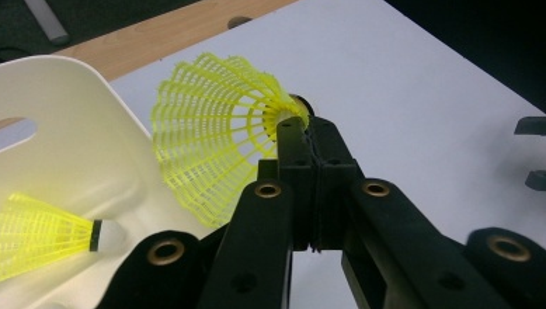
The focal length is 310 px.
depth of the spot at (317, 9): 20.1 in.
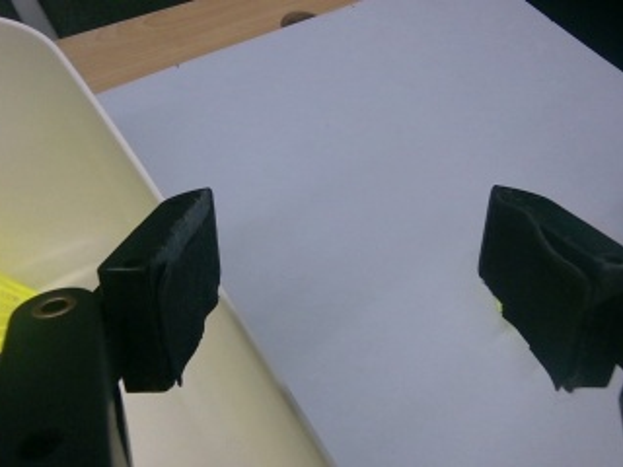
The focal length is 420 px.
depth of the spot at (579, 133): 15.7 in.
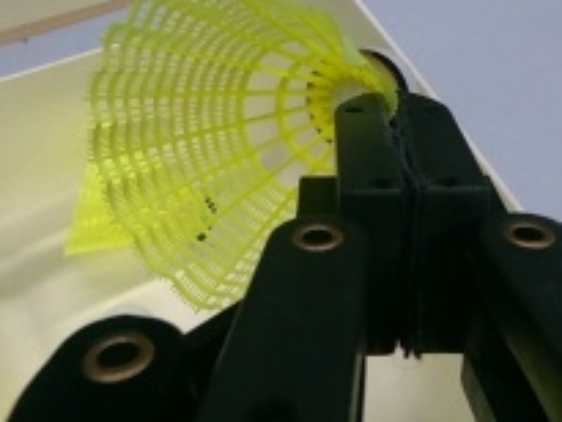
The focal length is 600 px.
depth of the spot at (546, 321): 2.4 in.
